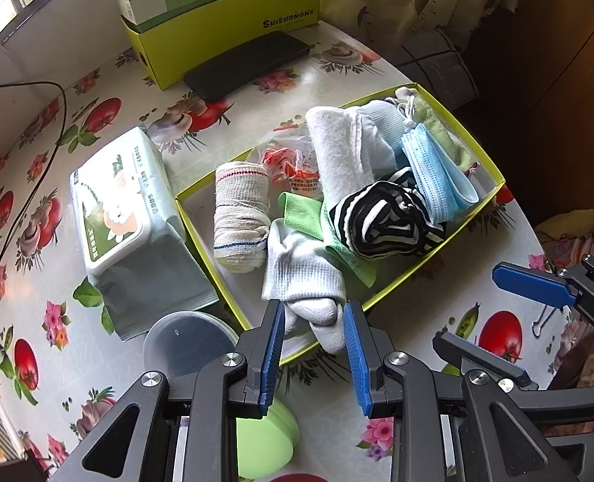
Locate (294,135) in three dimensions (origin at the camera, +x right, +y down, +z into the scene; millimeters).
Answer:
(-3, -87, 211)

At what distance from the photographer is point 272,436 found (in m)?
0.130

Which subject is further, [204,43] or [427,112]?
[204,43]

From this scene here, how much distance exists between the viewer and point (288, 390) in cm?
19.3

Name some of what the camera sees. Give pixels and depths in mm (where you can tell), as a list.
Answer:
- blue face mask (440,174): 191 mm
- beige bandage roll (239,218): 185 mm
- white towel (340,152): 189 mm
- clear round lid (187,342)
- green round case (265,440): 129 mm
- black phone (248,65): 286 mm

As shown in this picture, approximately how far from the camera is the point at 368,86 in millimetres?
288

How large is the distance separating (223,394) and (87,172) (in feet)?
0.736

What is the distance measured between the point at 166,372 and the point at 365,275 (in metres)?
0.152

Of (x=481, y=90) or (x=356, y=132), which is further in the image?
(x=481, y=90)

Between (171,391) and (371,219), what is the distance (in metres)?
0.145

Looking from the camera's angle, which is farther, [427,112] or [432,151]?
[427,112]

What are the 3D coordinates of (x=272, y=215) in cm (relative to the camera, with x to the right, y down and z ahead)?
(-1.8, -1.9, 19.9)

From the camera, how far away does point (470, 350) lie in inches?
3.84

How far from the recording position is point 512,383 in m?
0.056

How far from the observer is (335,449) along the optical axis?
177 millimetres

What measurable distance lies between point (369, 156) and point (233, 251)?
0.132 metres

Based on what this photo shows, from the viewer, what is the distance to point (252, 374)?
7.5cm

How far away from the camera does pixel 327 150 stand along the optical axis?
18.9 cm
